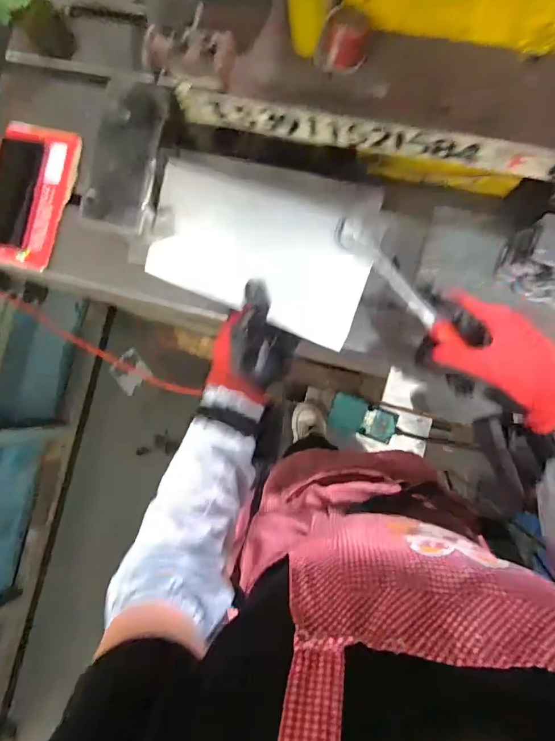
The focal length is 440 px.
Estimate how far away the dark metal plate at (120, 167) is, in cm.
47.9
